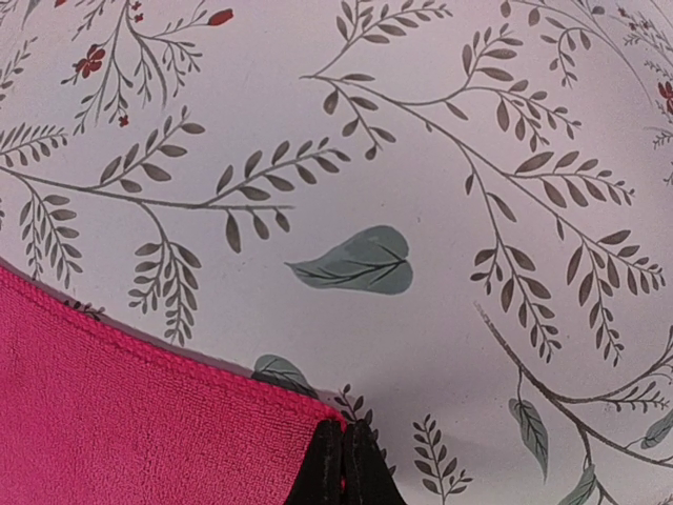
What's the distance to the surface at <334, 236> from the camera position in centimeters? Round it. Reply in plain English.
Depth: 9 centimetres.
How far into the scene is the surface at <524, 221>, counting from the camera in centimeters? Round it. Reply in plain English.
I'd say 9 centimetres.
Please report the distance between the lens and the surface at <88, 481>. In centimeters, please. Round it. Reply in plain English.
That's 9 centimetres.
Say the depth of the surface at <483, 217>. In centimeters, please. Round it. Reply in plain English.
9 centimetres, roughly.
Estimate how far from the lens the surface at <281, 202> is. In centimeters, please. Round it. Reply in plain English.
I'd estimate 9 centimetres.
